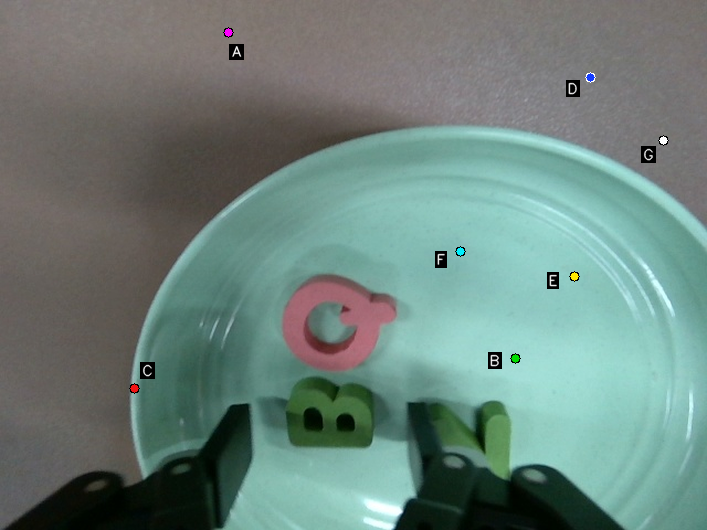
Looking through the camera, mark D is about 0.13 meters away.
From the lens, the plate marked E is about 0.14 meters away.
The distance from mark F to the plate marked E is 0.04 meters.
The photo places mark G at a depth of 0.13 meters.
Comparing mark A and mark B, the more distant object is mark B.
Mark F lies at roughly 0.14 meters from the camera.
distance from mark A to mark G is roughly 0.14 meters
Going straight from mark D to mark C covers 0.17 meters.
